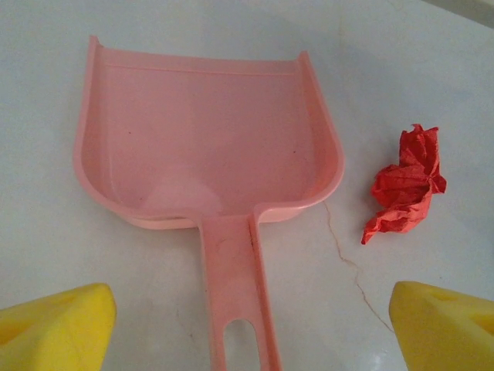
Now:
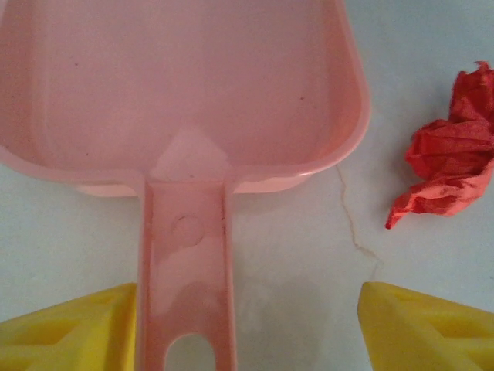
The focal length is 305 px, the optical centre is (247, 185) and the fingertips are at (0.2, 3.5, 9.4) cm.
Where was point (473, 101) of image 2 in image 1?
[413, 151]
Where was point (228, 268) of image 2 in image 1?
[261, 273]
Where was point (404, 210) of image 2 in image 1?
[373, 230]
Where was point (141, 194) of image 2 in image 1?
[200, 224]
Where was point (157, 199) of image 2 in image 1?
[206, 228]
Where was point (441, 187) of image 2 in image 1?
[396, 212]
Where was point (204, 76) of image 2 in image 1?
[223, 138]
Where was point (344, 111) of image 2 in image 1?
[326, 161]
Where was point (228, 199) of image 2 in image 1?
[256, 225]
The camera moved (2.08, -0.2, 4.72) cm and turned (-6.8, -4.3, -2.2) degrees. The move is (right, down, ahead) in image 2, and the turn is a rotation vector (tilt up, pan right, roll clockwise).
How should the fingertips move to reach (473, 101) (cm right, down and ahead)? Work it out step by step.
Same point in image 1: (413, 151)
Lens distortion: small, but the parallax is too slight for a reliable depth
Depth ≈ 12.9 cm
Right of the camera = (x - centre x) × depth / focal length = (473 - 247) × 12.9 / 305 = 9.6 cm
Down from the camera = (y - centre y) × depth / focal length = (101 - 185) × 12.9 / 305 = -3.6 cm
Offset = (right, down, depth) - fingertips = (9.6, -3.6, 12.9) - (0.2, 3.5, 9.4) = (9.4, -7.1, 3.5) cm
Between the fingers? no
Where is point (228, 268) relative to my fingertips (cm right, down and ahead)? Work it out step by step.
Same point in image 1: (261, 273)
Lens distortion: small
Without the rotation = (261, 273) rotated by (6.8, 4.3, 2.2) degrees = (281, 236)
Parallax in x = 281 - 228 = 53 px
Pixels from centre = 281 - 247 = 34 px
Depth = (focal length × move right - pixels from centre × move ahead) / parallax = (305 × 2.08 - 34 × 4.72) / 53 = (634.4 - 160.48) / 53 = 473.92 / 53 = 8.9 cm
Right of the camera = (x - centre x) × depth / focal length = (228 - 247) × 8.9 / 305 = -0.6 cm
Down from the camera = (y - centre y) × depth / focal length = (268 - 185) × 8.9 / 305 = 2.4 cm
Offset = (right, down, depth) - fingertips = (-0.6, 2.4, 8.9) - (0.2, 3.5, 9.4) = (-0.8, -1.1, -0.5) cm
Between the fingers? maybe
